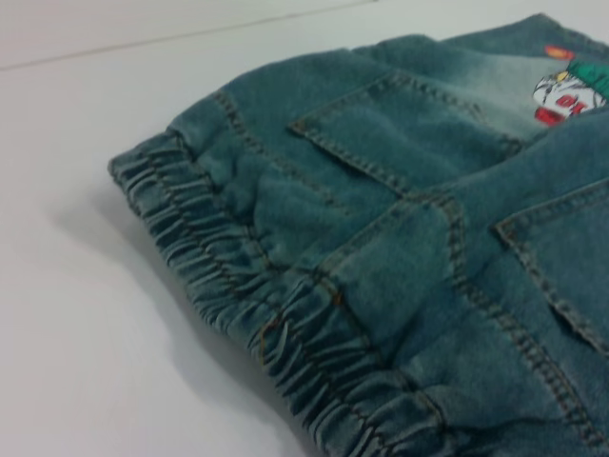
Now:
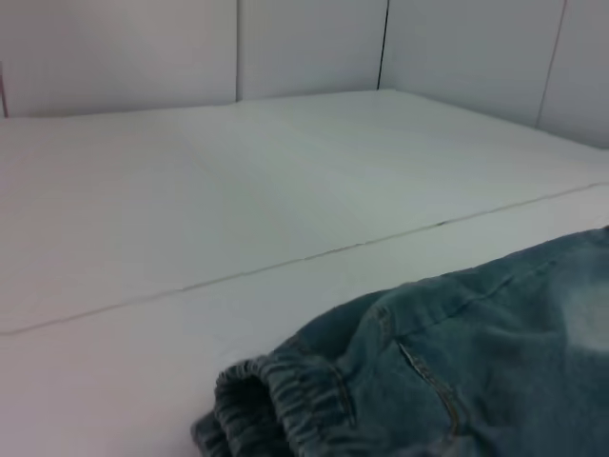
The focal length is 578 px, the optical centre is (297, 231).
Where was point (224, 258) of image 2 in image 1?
[138, 17]
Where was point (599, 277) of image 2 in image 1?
[532, 49]
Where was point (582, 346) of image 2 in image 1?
[508, 106]
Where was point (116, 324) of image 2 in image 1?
[17, 74]
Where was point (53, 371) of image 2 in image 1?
out of view
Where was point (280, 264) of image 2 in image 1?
[202, 26]
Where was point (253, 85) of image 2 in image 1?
out of view
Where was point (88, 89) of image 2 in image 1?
out of view
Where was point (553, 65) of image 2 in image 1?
out of view
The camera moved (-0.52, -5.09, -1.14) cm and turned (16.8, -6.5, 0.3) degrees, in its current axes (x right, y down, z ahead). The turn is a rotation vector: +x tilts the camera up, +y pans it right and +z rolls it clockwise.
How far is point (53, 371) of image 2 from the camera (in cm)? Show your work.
Match in image 1: out of view, so can't triangulate
Estimated depth ≈ 37.1 cm
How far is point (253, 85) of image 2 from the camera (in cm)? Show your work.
Match in image 1: out of view, so can't triangulate
Estimated depth ≈ 112.7 cm
